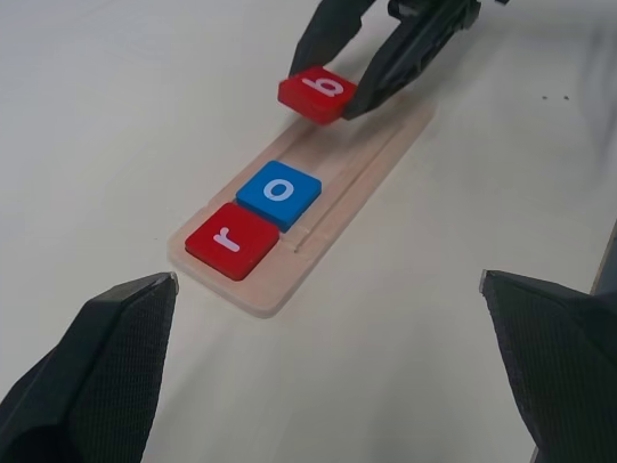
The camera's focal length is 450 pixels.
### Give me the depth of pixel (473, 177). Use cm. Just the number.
24.4

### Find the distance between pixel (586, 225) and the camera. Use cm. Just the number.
22.4

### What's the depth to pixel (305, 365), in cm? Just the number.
17.6

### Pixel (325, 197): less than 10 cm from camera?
No.

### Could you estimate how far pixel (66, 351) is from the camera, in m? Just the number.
0.065

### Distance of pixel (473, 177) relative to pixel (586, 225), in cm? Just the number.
5.8

